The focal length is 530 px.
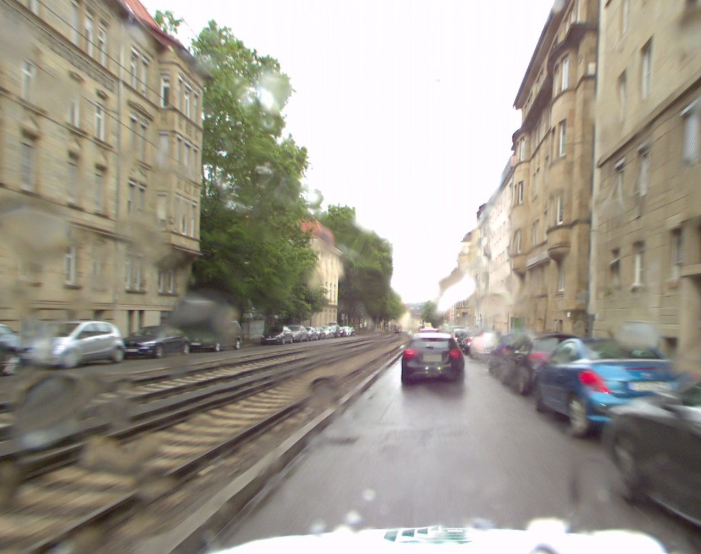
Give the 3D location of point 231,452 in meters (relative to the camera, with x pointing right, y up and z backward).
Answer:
(-1.41, -2.15, -6.67)

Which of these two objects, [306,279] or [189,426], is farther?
[306,279]

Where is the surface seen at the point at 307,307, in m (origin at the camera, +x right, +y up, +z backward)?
(-4.31, -3.52, -60.25)

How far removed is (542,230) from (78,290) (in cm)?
2515

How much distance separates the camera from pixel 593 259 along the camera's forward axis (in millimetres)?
23566

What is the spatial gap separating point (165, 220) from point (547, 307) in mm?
22702

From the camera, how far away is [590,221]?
23716 millimetres

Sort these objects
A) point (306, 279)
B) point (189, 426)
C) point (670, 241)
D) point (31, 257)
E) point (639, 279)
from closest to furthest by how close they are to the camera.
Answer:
1. point (189, 426)
2. point (670, 241)
3. point (639, 279)
4. point (31, 257)
5. point (306, 279)

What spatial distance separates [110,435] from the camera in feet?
25.0

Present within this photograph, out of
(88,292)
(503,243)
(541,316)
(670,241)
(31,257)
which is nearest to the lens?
(670,241)

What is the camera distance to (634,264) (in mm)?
16880

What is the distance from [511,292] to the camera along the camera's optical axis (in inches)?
1743

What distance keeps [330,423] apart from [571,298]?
19.3 meters

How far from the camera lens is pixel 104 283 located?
28639 millimetres

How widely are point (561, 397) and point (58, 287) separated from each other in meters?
23.7

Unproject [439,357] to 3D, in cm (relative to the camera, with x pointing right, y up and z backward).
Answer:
(239, -208, -1365)

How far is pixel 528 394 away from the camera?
11.7m

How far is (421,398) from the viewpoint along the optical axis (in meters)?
11.2

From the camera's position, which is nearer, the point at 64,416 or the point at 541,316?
the point at 64,416

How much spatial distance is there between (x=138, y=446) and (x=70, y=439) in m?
0.84

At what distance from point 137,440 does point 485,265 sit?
62.4 meters

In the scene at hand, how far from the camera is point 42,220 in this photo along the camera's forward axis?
24406 mm
